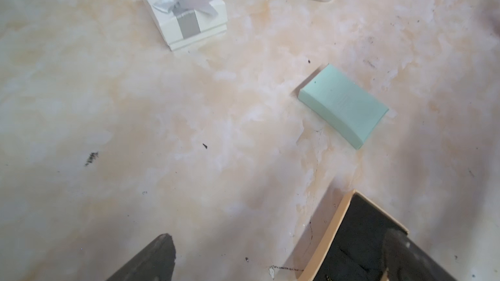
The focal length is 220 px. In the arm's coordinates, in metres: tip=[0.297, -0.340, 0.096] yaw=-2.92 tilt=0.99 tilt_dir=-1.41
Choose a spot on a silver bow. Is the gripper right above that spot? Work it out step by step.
Silver bow: pixel (175, 2)
Where the gripper would land: (267, 250)
Error right in the picture: about -0.105 m
Error up in the picture: about 0.217 m
Picture right, in the arm's axes = (cos(yaw), sin(yaw)) = (cos(-2.92), sin(-2.92)) = (-0.976, -0.220)
Picture up, in the arm's axes = (-sin(yaw), cos(yaw)) = (0.220, -0.976)
Move = error right * picture right + error up * picture up = -0.105 * (-0.976, -0.220) + 0.217 * (0.220, -0.976) = (0.150, -0.189) m
New position = tip + move = (0.297, -0.340) + (0.150, -0.189) = (0.447, -0.529) m
Length of the move = sqrt(0.150^2 + (-0.189)^2) = 0.241 m
Lined up (within 0.02 m)? 0.241 >= 0.02, so no
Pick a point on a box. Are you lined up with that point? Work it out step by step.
Box: pixel (344, 264)
Where the gripper would land: (267, 250)
Error right in the picture: about 0.054 m
Error up in the picture: about -0.009 m
Picture right, in the arm's axes = (cos(yaw), sin(yaw)) = (cos(-2.92), sin(-2.92)) = (-0.976, -0.220)
Picture up, in the arm's axes = (-sin(yaw), cos(yaw)) = (0.220, -0.976)
Move = error right * picture right + error up * picture up = 0.054 * (-0.976, -0.220) + (-0.009) * (0.220, -0.976) = (-0.055, -0.003) m
New position = tip + move = (0.297, -0.340) + (-0.055, -0.003) = (0.242, -0.343) m
Length of the move = sqrt((-0.055)^2 + (-0.003)^2) = 0.055 m
Lined up (within 0.02 m)? 0.055 >= 0.02, so no
